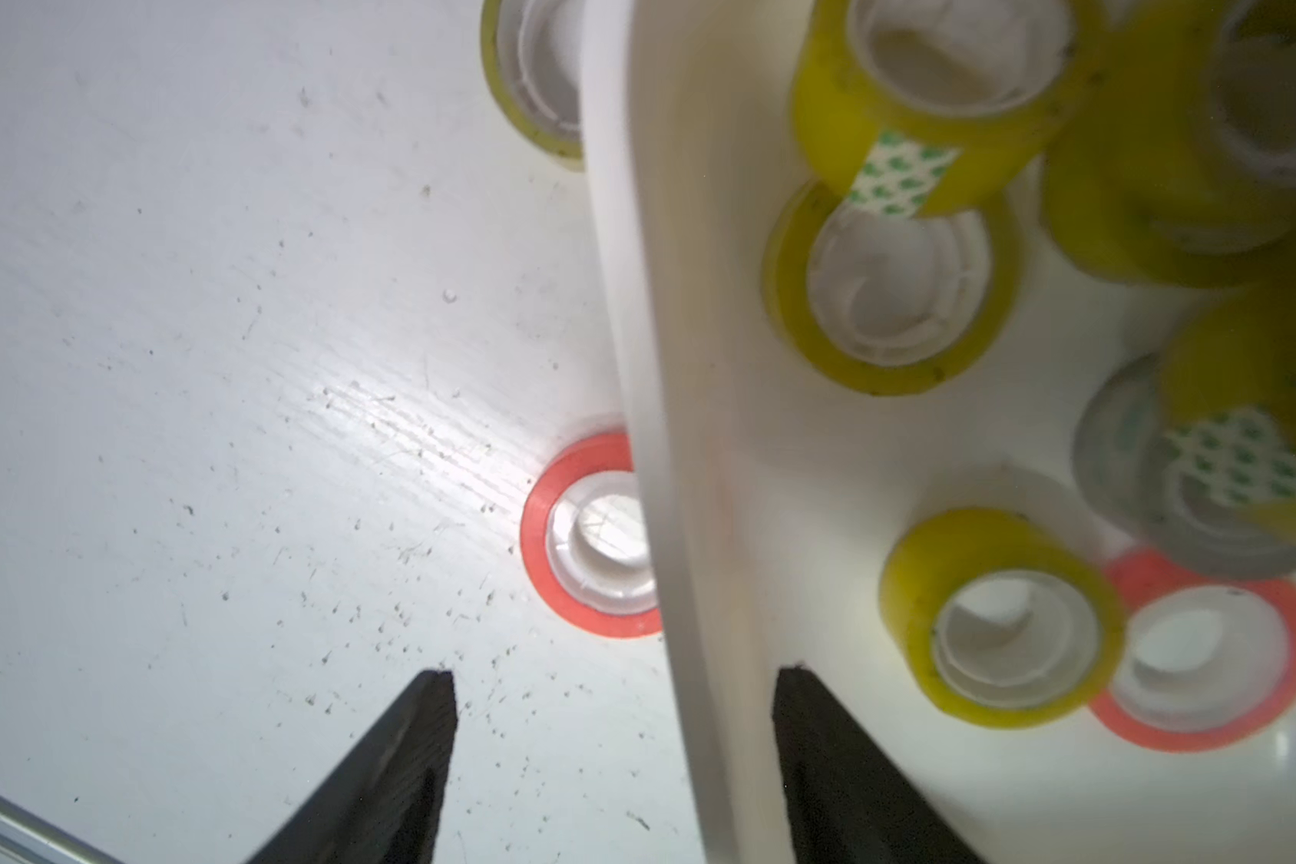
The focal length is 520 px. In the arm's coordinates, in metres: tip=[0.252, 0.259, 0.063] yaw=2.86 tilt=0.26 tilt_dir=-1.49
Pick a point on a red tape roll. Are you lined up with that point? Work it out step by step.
Red tape roll: pixel (600, 455)
Spot straight below the gripper: (630, 547)
Offset right in the image ≈ -0.009 m
Offset up in the image ≈ 0.027 m
Image right, in the arm's axes = (cos(yaw), sin(yaw)) = (cos(2.86), sin(2.86)) = (-0.961, 0.278)
Image up, in the arm's axes = (-sin(yaw), cos(yaw)) = (-0.278, -0.961)
Move = offset right × image right + offset up × image up = -0.009 × (-0.961, 0.278) + 0.027 × (-0.278, -0.961) = (0.001, -0.028) m
Goal = tip + move = (0.252, 0.259) + (0.001, -0.028) = (0.253, 0.231) m
Distance to move = √(0.001² + (-0.028)²) = 0.028 m
Lined up (within 0.02 m)? 0.028 ≥ 0.02, so no
